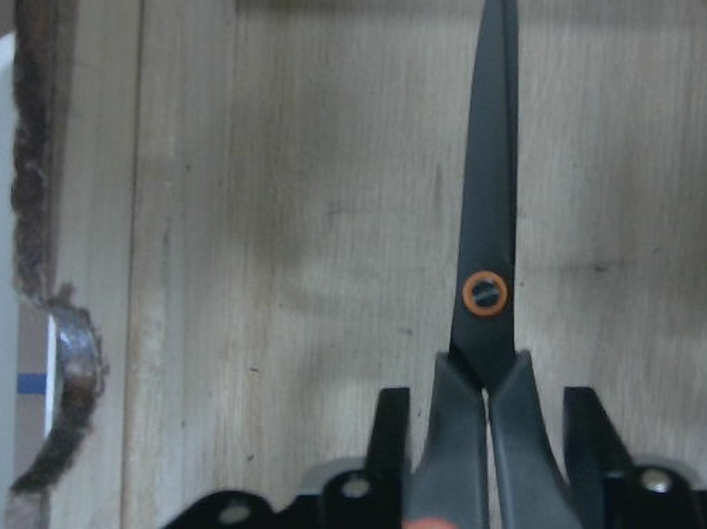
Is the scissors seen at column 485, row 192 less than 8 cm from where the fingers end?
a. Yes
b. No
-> a. Yes
